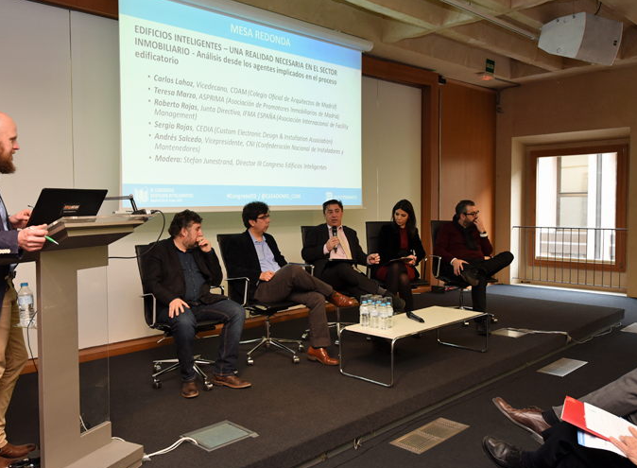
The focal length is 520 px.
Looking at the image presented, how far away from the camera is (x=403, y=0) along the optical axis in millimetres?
5000

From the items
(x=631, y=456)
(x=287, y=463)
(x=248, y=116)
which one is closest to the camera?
(x=631, y=456)

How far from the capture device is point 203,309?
325cm

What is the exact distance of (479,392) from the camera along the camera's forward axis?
3.42 m

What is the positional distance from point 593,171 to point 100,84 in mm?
6991

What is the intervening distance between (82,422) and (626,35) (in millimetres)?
7132

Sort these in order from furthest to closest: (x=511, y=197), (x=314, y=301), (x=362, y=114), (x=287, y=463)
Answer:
(x=511, y=197) > (x=362, y=114) > (x=314, y=301) > (x=287, y=463)

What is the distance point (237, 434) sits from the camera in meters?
2.45

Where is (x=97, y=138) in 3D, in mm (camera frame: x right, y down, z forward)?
(-1671, -722, 3897)

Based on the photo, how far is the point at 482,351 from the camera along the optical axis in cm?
393

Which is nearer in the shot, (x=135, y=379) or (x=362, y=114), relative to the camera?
(x=135, y=379)

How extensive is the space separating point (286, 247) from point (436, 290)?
2442 mm

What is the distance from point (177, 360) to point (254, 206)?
1.24m

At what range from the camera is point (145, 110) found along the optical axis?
12.6ft

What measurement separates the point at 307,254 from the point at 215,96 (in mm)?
1505

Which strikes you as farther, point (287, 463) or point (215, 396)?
point (215, 396)

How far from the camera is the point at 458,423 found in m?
2.92

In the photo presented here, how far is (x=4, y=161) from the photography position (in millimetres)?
2108

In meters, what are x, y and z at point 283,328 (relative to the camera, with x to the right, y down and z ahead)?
(-0.33, 0.88, 4.82)

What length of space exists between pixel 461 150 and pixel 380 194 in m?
1.94

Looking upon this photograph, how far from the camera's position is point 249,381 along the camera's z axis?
327 cm

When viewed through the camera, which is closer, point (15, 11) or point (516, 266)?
point (15, 11)

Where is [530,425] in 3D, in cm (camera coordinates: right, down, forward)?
(86, 78, 215)
